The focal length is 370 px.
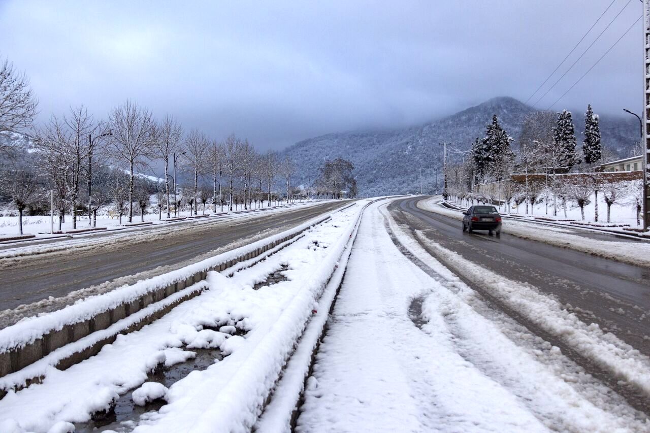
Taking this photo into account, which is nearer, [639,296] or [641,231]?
[639,296]

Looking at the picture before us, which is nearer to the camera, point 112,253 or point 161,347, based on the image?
point 161,347

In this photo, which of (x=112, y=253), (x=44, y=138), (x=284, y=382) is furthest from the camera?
(x=44, y=138)

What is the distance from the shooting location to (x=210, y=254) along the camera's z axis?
1152 cm

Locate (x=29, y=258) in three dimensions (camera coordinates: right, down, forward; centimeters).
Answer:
(-904, 129, 1145)

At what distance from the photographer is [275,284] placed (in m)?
7.65

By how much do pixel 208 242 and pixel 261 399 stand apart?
42.5 ft

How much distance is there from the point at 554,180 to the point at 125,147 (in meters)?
46.4

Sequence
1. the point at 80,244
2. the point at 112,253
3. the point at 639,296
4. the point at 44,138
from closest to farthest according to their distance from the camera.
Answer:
the point at 639,296 → the point at 112,253 → the point at 80,244 → the point at 44,138

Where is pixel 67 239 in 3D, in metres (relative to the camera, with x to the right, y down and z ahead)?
(-13.19, 1.17, 19.17)

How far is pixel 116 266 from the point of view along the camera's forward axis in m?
9.57

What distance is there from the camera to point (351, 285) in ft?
26.0

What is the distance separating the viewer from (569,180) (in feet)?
160

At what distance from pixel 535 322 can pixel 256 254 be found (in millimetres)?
7344

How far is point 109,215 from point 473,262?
5565 centimetres

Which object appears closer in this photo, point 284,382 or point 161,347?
point 284,382

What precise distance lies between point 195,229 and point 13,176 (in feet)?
74.7

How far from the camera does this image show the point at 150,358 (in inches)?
155

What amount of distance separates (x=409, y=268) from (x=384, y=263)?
976 mm

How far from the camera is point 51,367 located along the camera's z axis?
3.59 meters

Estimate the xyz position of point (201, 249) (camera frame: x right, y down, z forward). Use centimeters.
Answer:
(-429, 114, 1296)

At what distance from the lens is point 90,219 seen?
1228 inches

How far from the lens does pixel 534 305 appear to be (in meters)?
5.94
